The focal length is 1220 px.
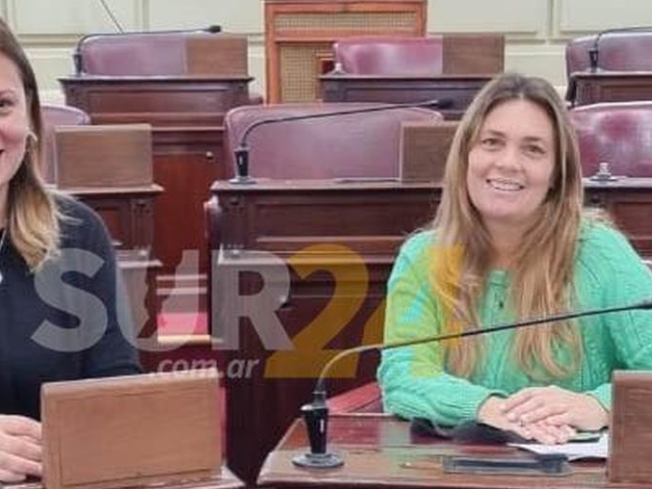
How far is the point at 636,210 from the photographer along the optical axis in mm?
2675

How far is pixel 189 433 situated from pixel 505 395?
52 cm

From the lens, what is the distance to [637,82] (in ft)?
14.7

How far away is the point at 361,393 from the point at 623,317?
39 cm

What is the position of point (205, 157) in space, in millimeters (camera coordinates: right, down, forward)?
(-389, -280, 3927)

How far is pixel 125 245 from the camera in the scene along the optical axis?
2.72 m

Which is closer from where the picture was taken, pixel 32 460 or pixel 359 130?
pixel 32 460

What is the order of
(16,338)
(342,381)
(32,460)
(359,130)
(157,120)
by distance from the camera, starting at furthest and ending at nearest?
(157,120) > (359,130) > (342,381) > (16,338) > (32,460)

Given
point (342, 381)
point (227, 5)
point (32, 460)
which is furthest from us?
point (227, 5)

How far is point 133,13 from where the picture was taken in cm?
620

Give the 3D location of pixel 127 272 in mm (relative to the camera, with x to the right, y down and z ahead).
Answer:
(-431, 61, 2625)

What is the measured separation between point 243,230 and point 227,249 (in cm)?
5

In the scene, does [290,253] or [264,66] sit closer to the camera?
[290,253]

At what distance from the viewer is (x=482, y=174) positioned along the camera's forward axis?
5.64 feet

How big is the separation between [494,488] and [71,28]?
5.36 m

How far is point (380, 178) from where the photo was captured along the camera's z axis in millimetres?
2991

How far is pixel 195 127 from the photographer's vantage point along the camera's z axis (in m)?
3.93

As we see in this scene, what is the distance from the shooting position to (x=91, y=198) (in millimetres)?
2662

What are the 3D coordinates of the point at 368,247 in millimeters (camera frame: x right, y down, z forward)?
(88, 8, 2591)

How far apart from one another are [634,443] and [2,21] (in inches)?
35.0

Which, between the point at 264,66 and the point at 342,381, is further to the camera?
the point at 264,66

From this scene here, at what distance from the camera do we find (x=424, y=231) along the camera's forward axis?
5.93 feet

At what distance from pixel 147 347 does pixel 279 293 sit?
0.39 metres
